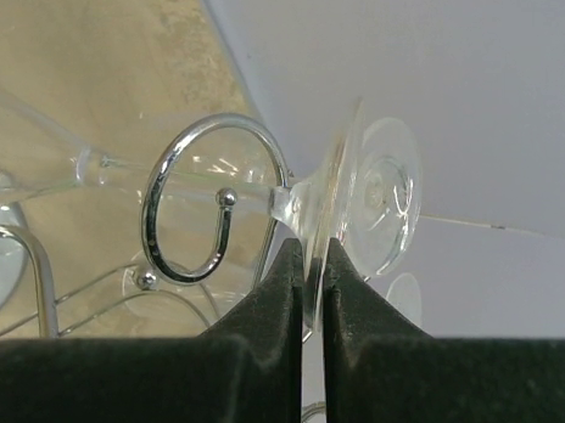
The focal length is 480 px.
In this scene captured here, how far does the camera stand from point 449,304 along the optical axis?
0.61m

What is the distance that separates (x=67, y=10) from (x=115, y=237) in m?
0.22

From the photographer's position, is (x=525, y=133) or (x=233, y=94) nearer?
(x=525, y=133)

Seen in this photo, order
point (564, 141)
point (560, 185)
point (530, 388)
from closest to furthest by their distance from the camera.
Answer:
point (530, 388), point (564, 141), point (560, 185)

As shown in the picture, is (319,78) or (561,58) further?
(319,78)

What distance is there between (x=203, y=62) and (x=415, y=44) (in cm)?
24.8

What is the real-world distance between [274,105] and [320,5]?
18.6cm

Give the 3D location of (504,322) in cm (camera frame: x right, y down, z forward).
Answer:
(26.9, 13.5, 56.6)

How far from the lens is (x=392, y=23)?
48.3 cm

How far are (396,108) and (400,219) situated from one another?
0.37 meters

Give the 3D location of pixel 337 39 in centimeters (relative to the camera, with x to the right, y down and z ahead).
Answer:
(6.3, -19.6, 53.1)

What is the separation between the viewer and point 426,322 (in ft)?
1.98

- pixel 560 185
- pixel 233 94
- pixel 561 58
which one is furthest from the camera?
pixel 233 94

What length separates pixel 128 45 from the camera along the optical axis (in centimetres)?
48.3

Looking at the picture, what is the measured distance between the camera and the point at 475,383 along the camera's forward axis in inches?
1.25

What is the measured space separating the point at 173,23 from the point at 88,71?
12.0 centimetres

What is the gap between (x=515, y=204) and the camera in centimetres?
60.1

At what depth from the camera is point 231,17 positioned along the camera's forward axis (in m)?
0.57

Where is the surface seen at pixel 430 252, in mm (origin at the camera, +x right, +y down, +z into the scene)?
(209, 57, 665)

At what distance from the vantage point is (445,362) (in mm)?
33

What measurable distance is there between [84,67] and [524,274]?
55.7cm

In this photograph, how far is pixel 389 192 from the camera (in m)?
0.22

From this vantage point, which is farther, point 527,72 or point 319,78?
point 319,78
